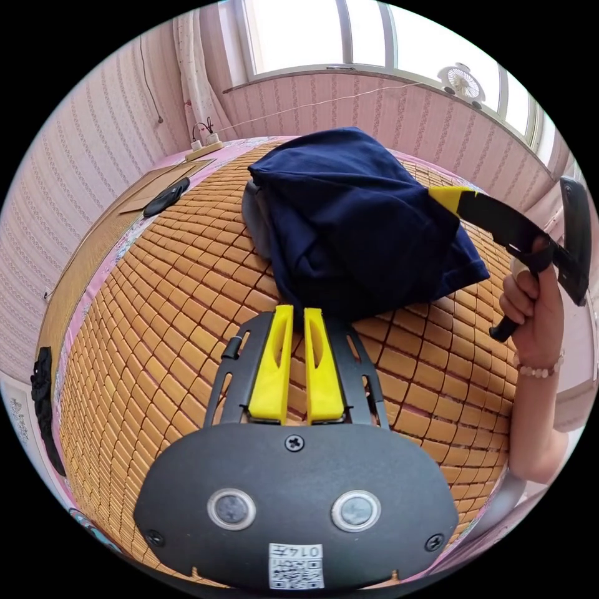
What depth would a depth sensor at the camera report for pixel 394,316?
(A) 2.8 inches (B) 5.9 inches (C) 1.3 inches
Answer:
(B) 5.9 inches
Estimate the camera's range to pixel 302,433.
(A) 1.2 inches (B) 1.8 inches (C) 0.7 inches
Answer:
(B) 1.8 inches
Depth order question: does pixel 270,271 come after pixel 321,452 going away from the camera?
(A) No (B) Yes
Answer:
(B) Yes
Can you tell how far pixel 258,452 is from the camera?
(A) 1.6 inches (B) 0.9 inches
Answer:
(A) 1.6 inches
Tell me the distance from the camera to pixel 321,437.
(A) 7.1 inches (B) 0.9 inches (C) 1.8 inches (D) 3.6 inches
Answer:
(C) 1.8 inches
